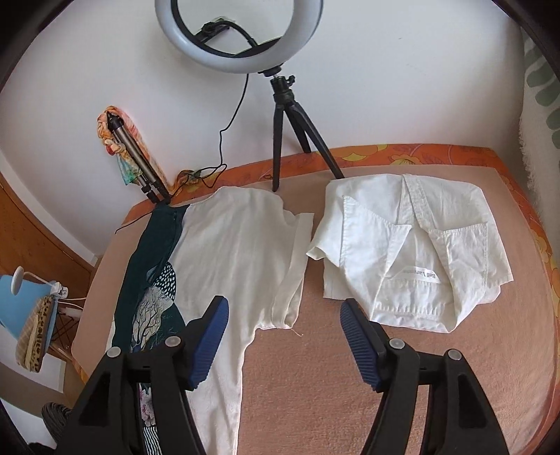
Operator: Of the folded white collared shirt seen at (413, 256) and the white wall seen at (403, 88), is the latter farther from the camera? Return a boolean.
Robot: true
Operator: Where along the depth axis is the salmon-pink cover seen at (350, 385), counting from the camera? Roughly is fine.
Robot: 18 centimeters
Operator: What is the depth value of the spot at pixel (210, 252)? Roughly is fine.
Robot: 33 centimeters
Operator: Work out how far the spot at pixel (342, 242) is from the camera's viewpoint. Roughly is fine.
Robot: 23 centimeters
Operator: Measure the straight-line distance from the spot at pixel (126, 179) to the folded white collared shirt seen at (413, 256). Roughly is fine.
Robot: 67 centimeters
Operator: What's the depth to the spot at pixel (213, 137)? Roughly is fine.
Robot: 46 centimeters
